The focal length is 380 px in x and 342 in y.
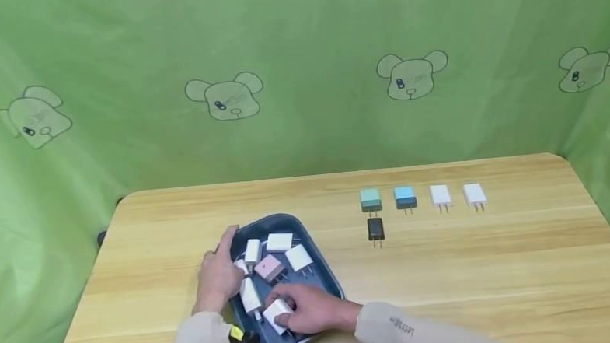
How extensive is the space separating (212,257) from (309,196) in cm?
23.2

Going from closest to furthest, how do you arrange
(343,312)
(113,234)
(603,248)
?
(343,312)
(603,248)
(113,234)

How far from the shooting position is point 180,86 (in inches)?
24.13

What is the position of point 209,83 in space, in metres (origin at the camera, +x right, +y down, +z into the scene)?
(-0.152, -0.159, 0.616)

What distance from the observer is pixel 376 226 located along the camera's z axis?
0.751 meters

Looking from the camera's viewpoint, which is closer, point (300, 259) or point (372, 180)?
point (300, 259)

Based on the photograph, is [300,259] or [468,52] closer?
[468,52]

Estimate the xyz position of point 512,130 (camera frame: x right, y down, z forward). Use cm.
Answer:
(43.8, -9.3, 74.3)

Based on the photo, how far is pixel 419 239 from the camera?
2.389ft

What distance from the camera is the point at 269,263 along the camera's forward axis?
71.5 cm

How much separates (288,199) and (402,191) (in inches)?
9.49

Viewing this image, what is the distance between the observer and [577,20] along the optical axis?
511 millimetres

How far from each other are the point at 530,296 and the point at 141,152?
0.763 metres

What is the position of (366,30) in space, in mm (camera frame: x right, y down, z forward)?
(92, -236, 541)

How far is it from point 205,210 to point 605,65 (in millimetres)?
828

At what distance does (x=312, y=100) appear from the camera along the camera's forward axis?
2.184 feet

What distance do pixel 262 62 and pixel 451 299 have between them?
0.539 meters

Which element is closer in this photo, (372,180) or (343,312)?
(343,312)

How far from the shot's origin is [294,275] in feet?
2.335

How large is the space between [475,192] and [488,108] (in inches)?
7.81

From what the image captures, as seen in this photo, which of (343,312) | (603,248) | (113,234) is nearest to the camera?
(343,312)

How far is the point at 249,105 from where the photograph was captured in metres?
0.672

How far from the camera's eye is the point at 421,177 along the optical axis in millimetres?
809
